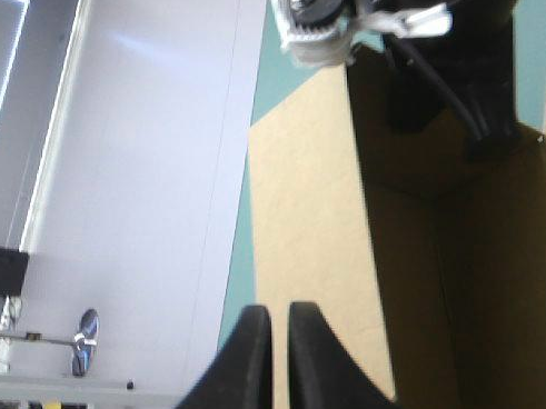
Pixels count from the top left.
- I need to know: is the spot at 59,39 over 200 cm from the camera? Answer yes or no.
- Yes.
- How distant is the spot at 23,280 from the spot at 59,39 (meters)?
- ~1.817 m.
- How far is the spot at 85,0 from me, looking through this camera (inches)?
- ~167.2 in.
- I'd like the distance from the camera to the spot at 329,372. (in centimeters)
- ~8.7 cm.
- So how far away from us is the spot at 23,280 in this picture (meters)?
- ~4.024 m.
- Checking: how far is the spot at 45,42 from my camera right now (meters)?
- ~4.120 m.
